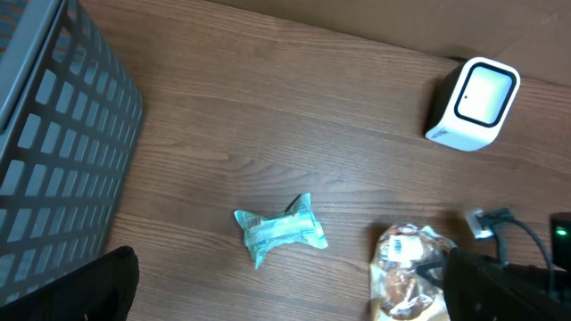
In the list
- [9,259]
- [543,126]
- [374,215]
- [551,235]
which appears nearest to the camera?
[9,259]

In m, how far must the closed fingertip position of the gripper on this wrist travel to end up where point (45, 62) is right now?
0.238

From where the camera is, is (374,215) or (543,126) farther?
(543,126)

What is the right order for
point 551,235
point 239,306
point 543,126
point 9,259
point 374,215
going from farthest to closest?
point 543,126
point 374,215
point 239,306
point 551,235
point 9,259

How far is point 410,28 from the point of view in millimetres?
464

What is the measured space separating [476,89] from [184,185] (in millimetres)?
462

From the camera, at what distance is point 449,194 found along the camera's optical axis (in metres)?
0.477

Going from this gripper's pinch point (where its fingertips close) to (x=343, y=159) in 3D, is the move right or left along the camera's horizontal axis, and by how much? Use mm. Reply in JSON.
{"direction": "right", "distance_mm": 91}

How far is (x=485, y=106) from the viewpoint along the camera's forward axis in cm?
42.6

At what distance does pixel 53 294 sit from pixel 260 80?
0.452 meters

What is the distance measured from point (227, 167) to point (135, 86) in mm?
174

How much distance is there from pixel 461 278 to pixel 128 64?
53.4 centimetres

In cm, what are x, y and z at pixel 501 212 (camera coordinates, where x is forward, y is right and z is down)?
(45.2, 33.8, 8.0)

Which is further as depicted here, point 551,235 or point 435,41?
point 435,41

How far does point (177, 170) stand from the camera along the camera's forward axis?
0.450 metres

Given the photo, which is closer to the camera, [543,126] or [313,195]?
[313,195]

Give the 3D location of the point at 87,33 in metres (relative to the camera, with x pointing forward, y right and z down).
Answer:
(0.264, -0.184, -0.118)

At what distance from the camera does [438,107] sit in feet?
1.542

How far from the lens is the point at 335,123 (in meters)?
0.481

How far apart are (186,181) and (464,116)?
432 millimetres

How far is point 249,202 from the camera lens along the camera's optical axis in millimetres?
451

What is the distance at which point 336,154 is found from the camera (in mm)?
473

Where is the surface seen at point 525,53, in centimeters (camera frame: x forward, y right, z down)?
(45.9, 38.1, -17.4)

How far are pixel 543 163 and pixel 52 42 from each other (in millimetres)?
690

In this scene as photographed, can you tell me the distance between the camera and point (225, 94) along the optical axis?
476 millimetres

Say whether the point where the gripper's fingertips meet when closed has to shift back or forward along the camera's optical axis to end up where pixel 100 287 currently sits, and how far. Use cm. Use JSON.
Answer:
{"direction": "back", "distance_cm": 1.9}

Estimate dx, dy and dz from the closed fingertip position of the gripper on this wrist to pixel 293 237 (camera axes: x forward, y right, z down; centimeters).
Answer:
(31.9, 1.0, 7.5)
